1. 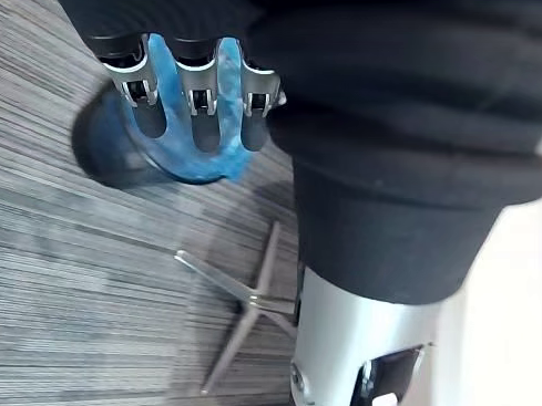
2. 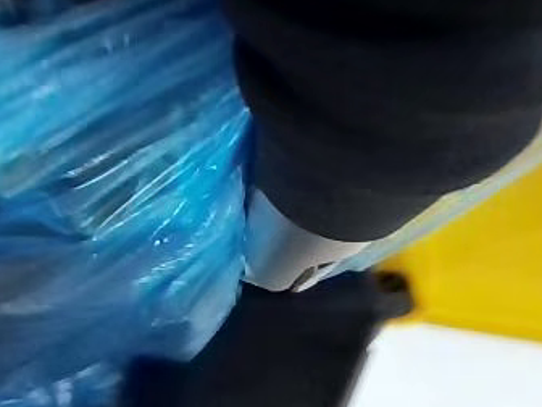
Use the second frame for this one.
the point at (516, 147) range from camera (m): 0.09
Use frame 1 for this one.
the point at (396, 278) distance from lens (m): 0.08
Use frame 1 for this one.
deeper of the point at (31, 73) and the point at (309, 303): point at (31, 73)
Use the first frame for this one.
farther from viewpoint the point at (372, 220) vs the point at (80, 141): point at (80, 141)
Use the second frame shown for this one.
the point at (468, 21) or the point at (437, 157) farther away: point at (437, 157)
